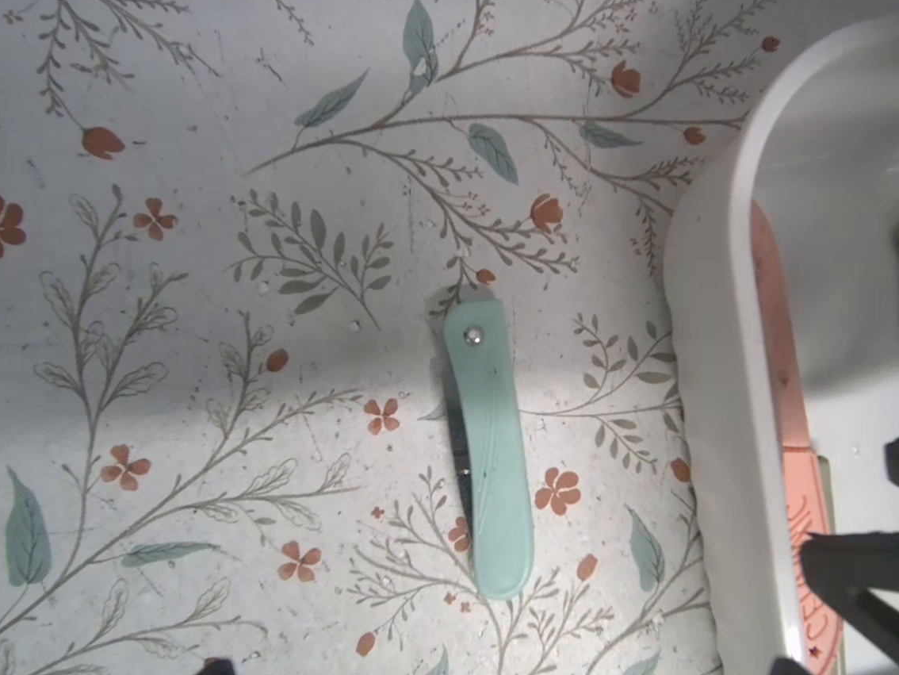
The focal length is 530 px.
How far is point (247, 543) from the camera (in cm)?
17.9
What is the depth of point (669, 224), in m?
0.194
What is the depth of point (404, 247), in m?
0.182
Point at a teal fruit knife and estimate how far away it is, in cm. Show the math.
Pixel: (480, 385)
Edge pixels: (467, 302), (508, 597)
Size in pixels = sqrt((508 - 467)**2 + (597 - 302)**2) = 298 px
True size ~ 9.5 cm
Depth = focal length * true size / size in pixels = 530 * 9.5 / 298 = 16.9 cm
